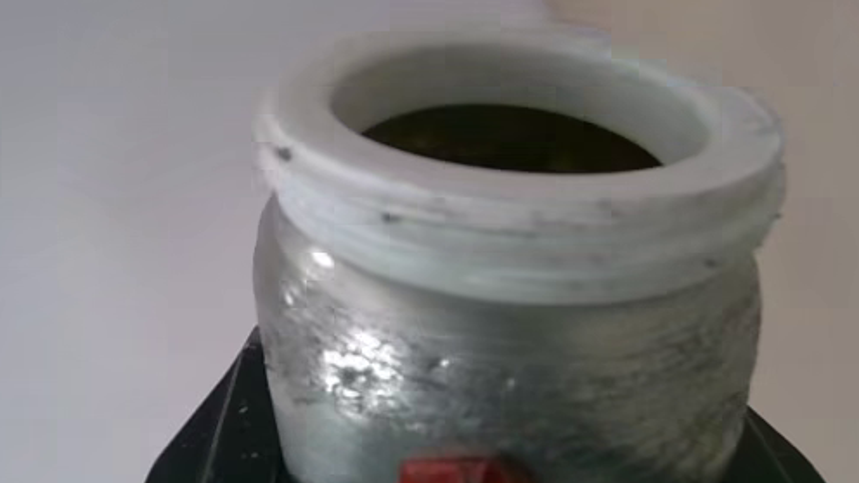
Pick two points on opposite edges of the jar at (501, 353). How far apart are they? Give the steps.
Actual size ~ 4.3 cm
Opposite edges: (266, 350), (754, 357)
Size in the image = sqrt((754 - 266)**2 + (357 - 350)**2) = 488 px
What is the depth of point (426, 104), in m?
0.067
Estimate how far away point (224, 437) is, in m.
0.068
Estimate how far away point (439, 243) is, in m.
0.050
